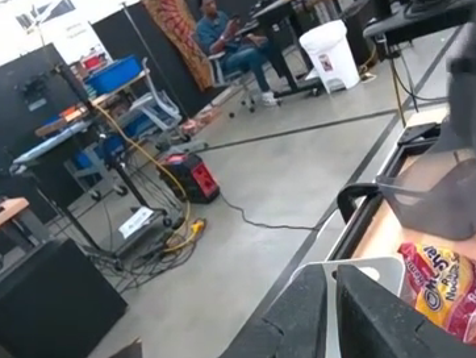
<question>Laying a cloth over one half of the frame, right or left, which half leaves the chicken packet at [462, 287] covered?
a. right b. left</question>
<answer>a.</answer>
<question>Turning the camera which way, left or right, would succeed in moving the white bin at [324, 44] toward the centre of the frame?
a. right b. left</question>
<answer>a.</answer>
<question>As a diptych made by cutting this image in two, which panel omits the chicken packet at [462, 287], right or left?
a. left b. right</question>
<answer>a.</answer>
